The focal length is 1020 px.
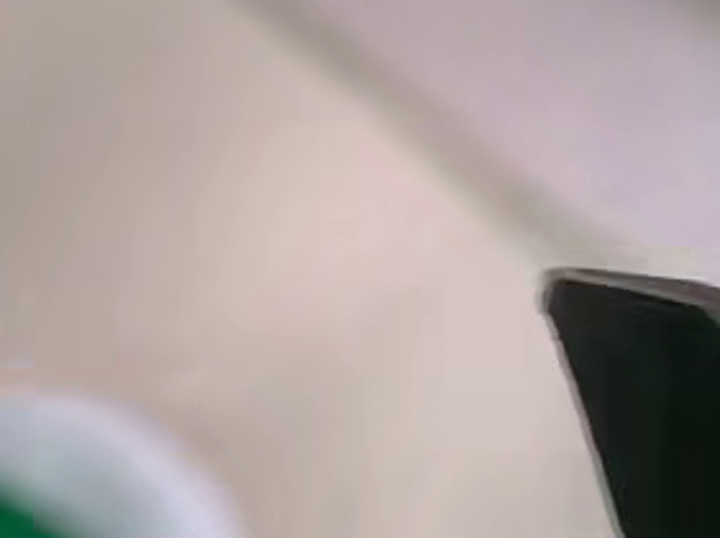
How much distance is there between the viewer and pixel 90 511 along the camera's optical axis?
155 millimetres

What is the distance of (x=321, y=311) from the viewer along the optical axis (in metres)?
0.184

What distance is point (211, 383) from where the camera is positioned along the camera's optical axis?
6.77 inches

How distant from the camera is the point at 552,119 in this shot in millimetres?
217

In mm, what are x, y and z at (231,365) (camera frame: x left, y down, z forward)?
(22, 17, 175)

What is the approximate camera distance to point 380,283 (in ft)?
0.624

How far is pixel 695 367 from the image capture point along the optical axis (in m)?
0.084

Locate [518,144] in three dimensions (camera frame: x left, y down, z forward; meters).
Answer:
(-0.031, -0.025, 0.213)

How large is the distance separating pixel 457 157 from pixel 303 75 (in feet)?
0.114

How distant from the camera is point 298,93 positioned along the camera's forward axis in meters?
0.203

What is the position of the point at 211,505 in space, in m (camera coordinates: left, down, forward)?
(0.024, 0.038, 0.162)

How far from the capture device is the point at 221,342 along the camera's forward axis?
17.6 cm

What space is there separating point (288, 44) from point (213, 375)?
0.074 metres

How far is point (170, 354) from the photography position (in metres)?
0.172
